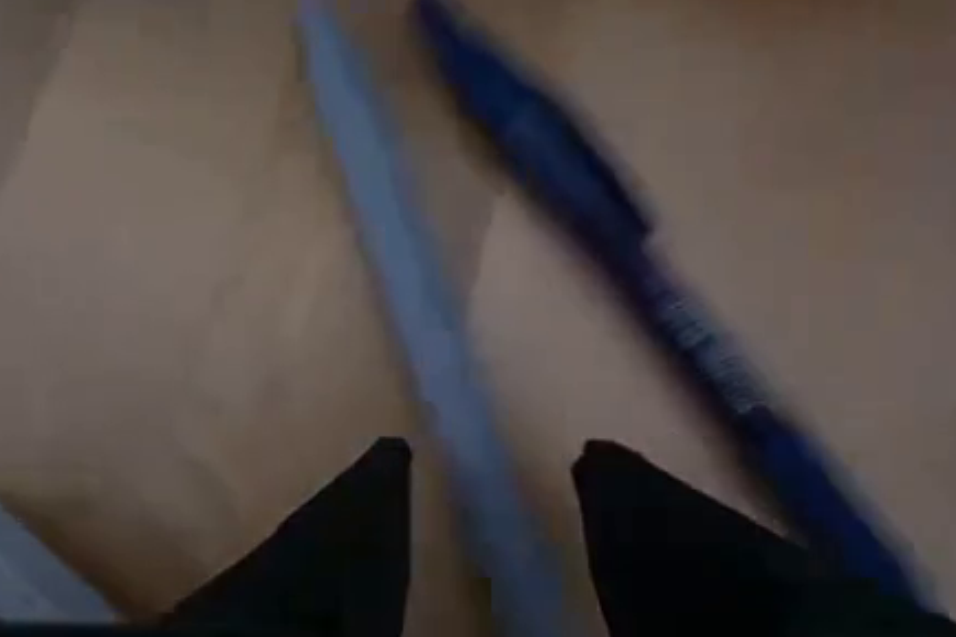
**Question:** For a grab at the centre of this view, which way would the grab be too far relative to the blue pen at <664, 320>, left or right?
a) right
b) left
**Answer:** b

**Question:** Suppose the grey pen at <421, 351> is dragged straight away from the blue pen at <664, 320>. Which way does it move in the camera's view, right or left?
a) left
b) right
**Answer:** a

